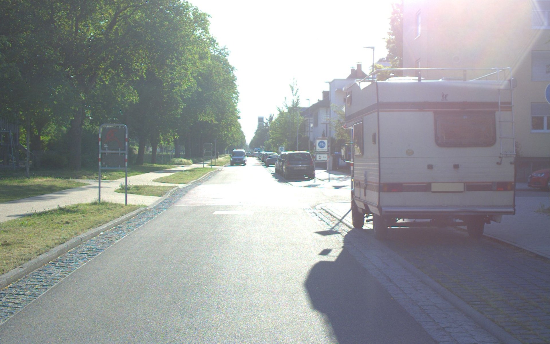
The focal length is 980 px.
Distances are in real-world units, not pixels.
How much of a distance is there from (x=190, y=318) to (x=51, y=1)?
4199 cm

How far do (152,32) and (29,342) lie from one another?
4218cm

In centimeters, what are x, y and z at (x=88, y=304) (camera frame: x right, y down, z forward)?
(-187, 137, 994)

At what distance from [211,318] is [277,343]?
1161 mm

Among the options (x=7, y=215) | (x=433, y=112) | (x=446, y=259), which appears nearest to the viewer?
(x=446, y=259)

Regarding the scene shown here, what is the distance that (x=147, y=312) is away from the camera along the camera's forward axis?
30.8 feet

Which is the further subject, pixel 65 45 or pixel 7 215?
pixel 65 45

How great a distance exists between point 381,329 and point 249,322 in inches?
46.7

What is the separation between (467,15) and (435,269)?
135 ft

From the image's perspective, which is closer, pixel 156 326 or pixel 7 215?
pixel 156 326

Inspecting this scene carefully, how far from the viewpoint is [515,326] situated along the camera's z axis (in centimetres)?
884

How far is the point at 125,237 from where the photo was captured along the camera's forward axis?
57.2 feet

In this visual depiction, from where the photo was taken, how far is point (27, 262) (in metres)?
12.7

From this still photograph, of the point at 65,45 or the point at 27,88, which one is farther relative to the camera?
the point at 65,45

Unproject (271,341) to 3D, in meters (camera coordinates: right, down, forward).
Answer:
(-0.01, 1.41, 8.07)

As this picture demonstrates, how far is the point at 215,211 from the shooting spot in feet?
82.3

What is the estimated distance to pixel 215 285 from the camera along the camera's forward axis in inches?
435

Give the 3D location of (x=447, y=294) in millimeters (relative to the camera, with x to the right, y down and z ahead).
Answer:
(1905, 1373, 10751)

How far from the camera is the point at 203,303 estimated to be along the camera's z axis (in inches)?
387

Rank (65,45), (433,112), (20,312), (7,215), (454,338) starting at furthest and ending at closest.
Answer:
(65,45), (7,215), (433,112), (20,312), (454,338)

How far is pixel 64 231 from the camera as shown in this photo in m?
17.7

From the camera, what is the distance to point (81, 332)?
840 centimetres

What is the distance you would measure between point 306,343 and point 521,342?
180 centimetres
